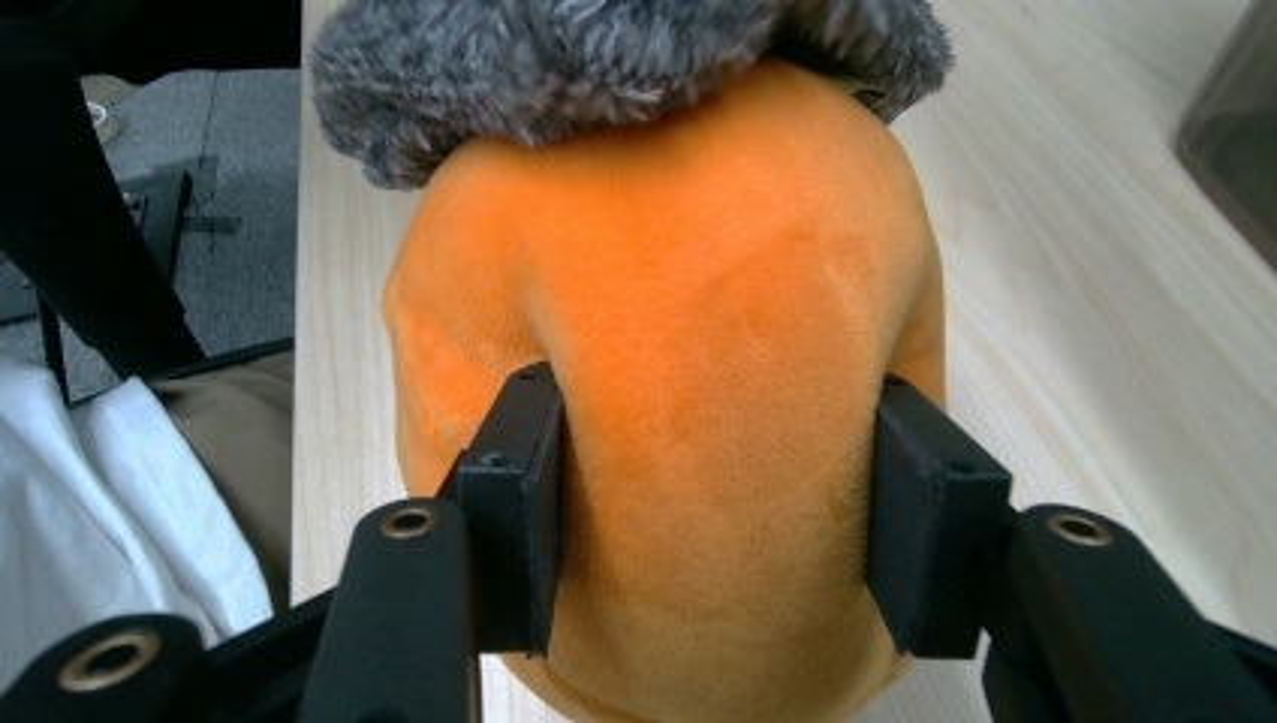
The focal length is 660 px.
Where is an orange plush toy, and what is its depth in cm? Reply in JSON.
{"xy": [667, 236], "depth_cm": 8.2}
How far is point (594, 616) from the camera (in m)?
0.086
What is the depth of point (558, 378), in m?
0.085
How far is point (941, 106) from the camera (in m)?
0.279
